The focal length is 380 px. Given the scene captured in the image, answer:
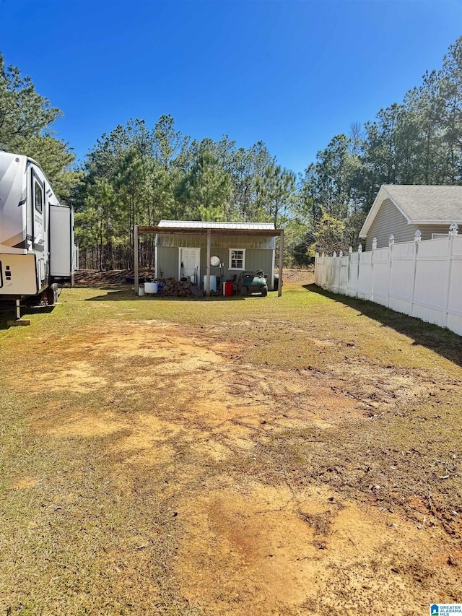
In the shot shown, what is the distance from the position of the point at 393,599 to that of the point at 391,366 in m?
4.02

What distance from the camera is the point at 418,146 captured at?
94.7 feet

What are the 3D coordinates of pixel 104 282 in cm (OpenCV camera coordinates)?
(-781, -160, 2338)

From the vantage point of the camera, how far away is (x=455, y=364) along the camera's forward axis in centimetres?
535

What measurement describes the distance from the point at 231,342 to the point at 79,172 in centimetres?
2556

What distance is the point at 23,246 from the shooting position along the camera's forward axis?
21.2 feet

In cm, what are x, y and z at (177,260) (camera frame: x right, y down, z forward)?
(-268, -238, 1892)

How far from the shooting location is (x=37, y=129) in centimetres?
2092

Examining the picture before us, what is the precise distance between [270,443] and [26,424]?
7.10ft

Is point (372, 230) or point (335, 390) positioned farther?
point (372, 230)

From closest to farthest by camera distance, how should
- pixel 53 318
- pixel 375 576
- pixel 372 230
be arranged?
pixel 375 576
pixel 53 318
pixel 372 230

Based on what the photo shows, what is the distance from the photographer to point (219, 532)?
6.77ft

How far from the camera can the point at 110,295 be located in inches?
626

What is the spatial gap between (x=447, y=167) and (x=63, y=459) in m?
32.6

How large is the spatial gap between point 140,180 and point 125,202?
1813 mm

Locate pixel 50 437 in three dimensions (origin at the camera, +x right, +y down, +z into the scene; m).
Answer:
(-1.49, 1.07, 3.14)

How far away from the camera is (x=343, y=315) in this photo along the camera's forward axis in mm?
9992

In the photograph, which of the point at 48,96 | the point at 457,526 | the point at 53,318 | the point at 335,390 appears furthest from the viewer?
the point at 48,96

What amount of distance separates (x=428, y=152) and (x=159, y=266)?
2295 cm

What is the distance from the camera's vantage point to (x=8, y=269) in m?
6.65

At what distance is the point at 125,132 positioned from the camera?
3706cm

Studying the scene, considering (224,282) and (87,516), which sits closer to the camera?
(87,516)
